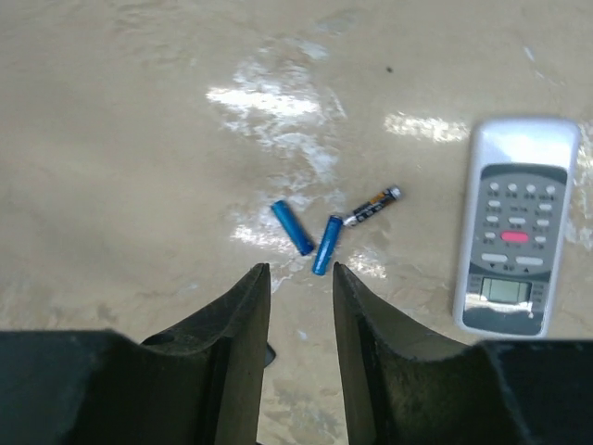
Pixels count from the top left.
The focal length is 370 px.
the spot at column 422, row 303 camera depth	250 millimetres.
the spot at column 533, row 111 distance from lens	214 millimetres.
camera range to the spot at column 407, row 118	233 millimetres.
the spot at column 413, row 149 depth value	235 millimetres.
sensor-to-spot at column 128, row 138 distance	290 millimetres.
